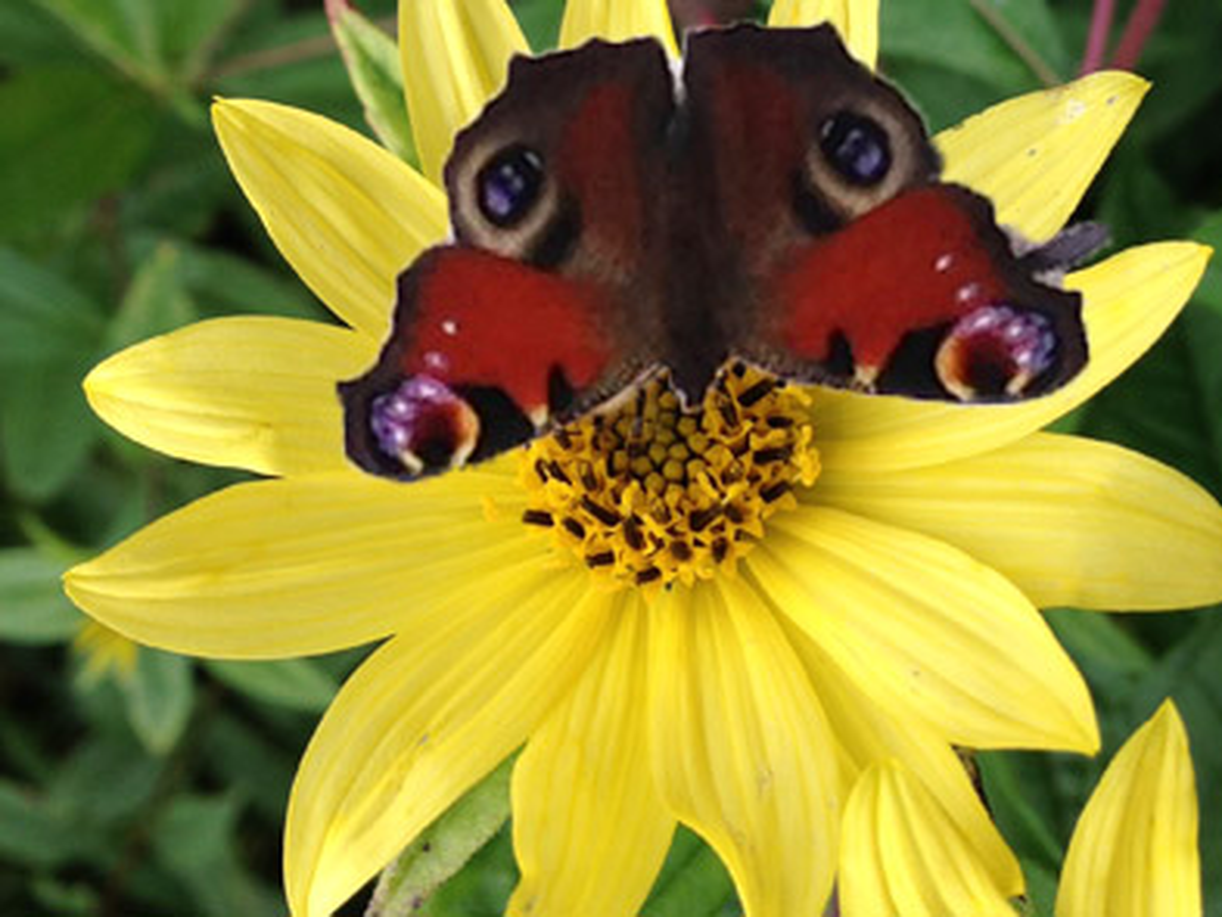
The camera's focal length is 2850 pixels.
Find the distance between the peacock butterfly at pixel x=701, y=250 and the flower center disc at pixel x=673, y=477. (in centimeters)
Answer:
3.0 cm
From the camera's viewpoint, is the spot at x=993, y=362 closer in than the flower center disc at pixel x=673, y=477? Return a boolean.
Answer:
true
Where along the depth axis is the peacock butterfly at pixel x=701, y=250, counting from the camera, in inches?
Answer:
7.7 in
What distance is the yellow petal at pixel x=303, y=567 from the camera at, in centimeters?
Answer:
21.3 cm
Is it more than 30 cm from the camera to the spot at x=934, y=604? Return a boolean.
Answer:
false
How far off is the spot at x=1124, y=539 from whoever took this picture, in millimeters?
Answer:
209 mm
